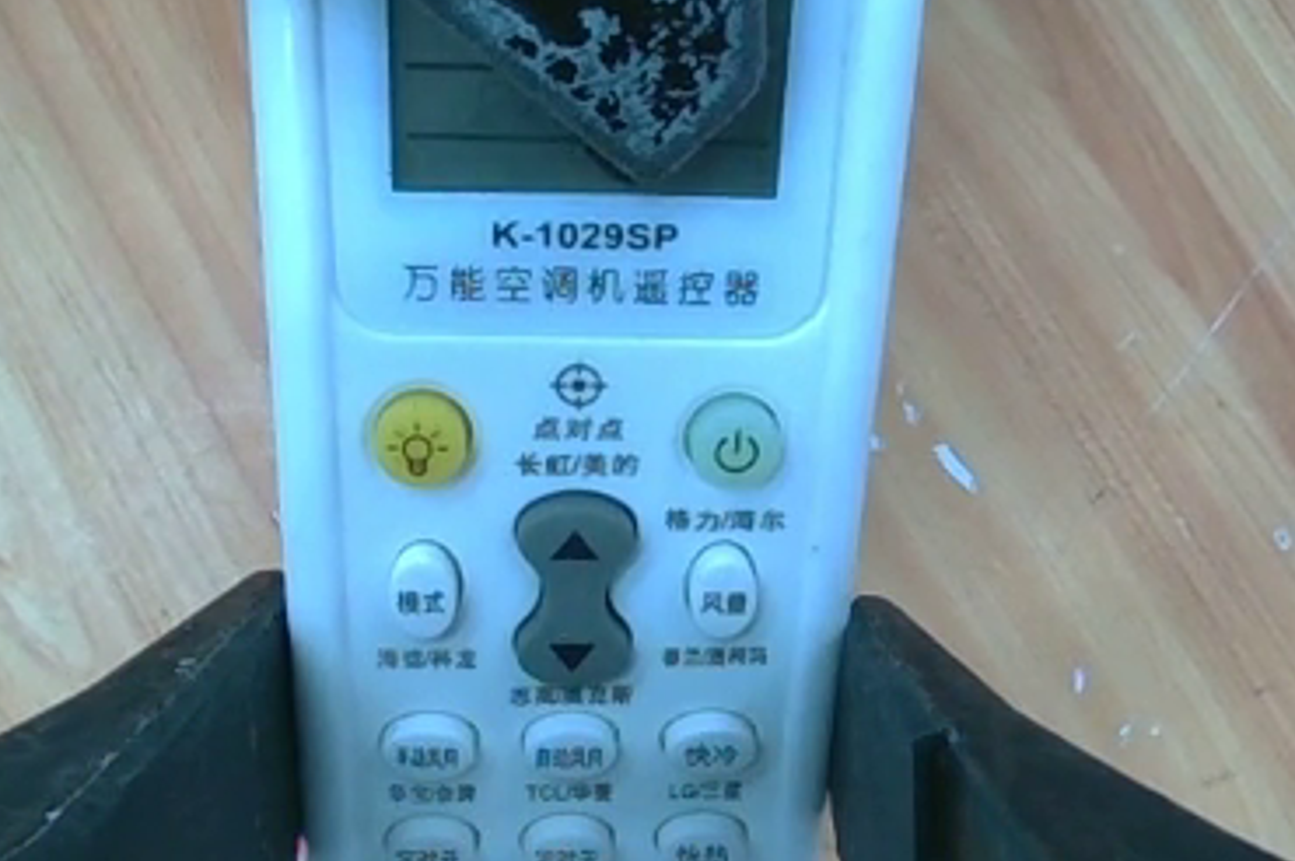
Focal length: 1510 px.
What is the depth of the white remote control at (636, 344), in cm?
11.9
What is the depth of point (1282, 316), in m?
0.242
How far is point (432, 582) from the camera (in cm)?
12.4
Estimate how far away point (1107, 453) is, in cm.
23.8
